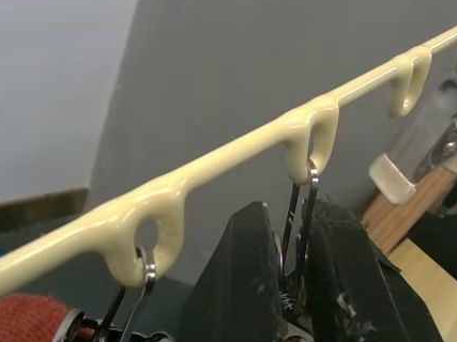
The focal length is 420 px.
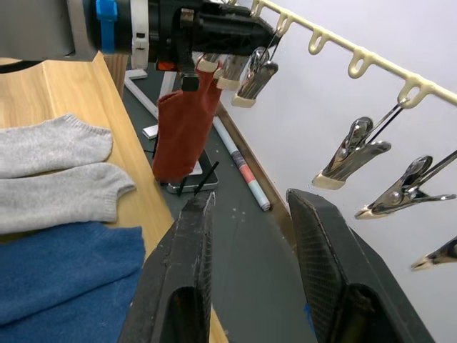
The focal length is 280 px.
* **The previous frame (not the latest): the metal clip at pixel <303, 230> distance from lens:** 8 cm
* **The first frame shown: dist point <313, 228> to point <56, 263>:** 5 cm
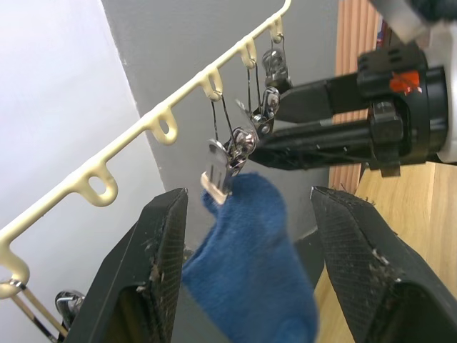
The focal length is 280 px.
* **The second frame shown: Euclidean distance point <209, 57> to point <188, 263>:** 22 cm
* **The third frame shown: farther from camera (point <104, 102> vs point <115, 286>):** Point <104, 102>
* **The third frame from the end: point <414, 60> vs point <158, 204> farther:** Point <414, 60>
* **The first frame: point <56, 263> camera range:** 7 cm
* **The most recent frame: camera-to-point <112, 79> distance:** 71 cm
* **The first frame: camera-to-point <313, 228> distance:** 8 cm
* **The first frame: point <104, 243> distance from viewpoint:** 7 cm
